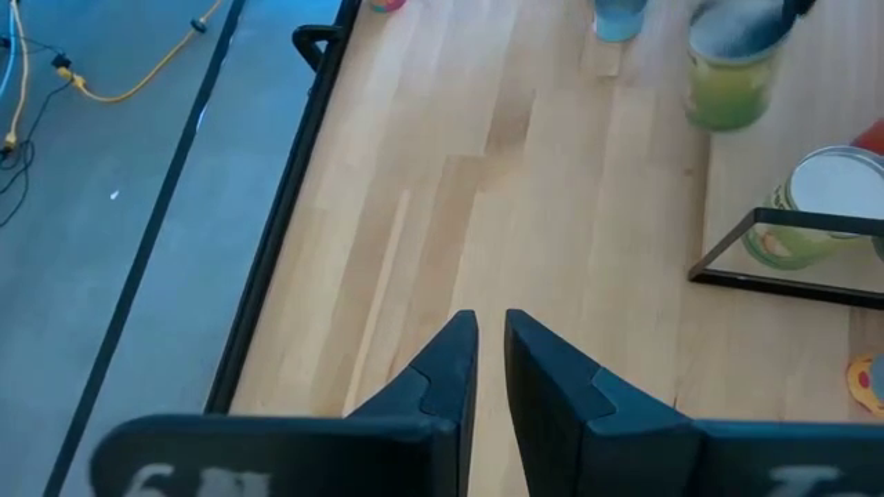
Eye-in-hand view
You're trying to reach the can near (738, 39). Move left or right?
right
How far does the TCP still need to travel forward to reach the level of the can near (738, 39), in meters?
0.277 m
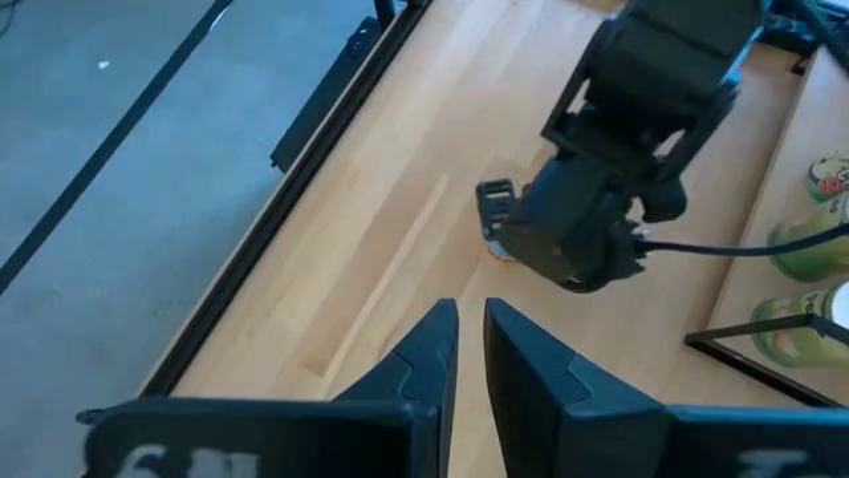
You're trying to reach the green can near (793, 347). Move left or right?
right
How far does the TCP still need to travel forward to reach the level of the green can near (793, 347), in meters?
0.228 m
